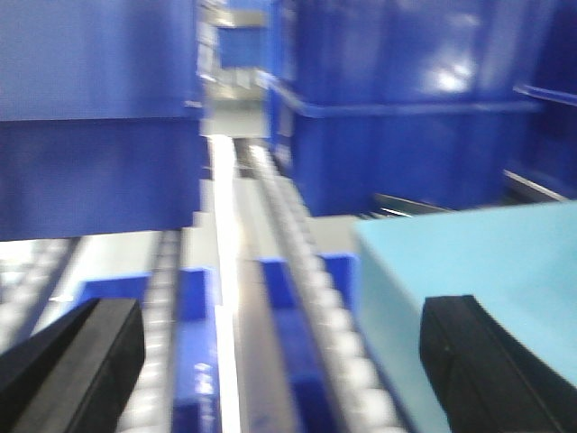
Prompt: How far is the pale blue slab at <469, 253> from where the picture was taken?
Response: around 0.383 meters

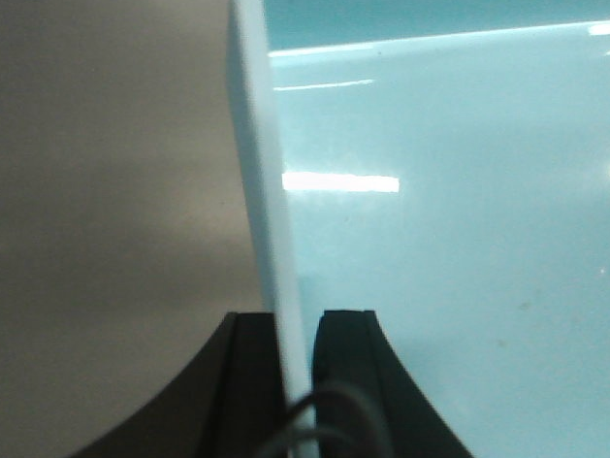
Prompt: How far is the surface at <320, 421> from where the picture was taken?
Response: around 0.079 meters

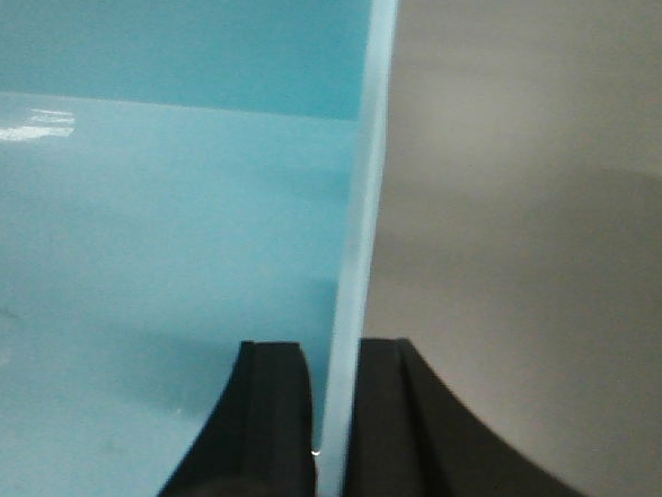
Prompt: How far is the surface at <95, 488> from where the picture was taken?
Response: around 0.205 meters

